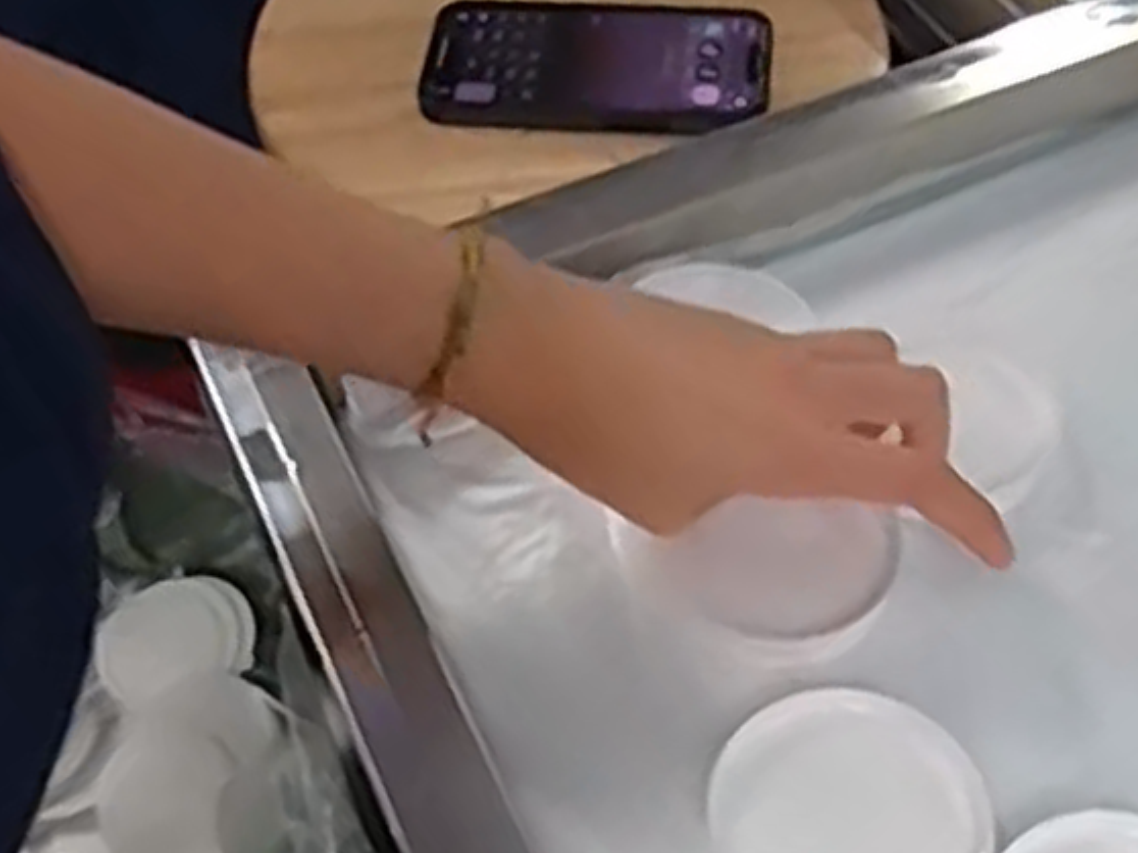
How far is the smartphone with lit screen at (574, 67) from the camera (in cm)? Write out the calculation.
Edge pixels: (422, 63), (771, 76)
Real size ≈ 15.1 cm
Size in pixels = √((771 - 422)² + (76 - 63)²) = 349 px
Focal length ≈ 1470 px
Depth = focal length · real size / size in pixels = 1470 · 15.1 / 349 = 63.6 cm
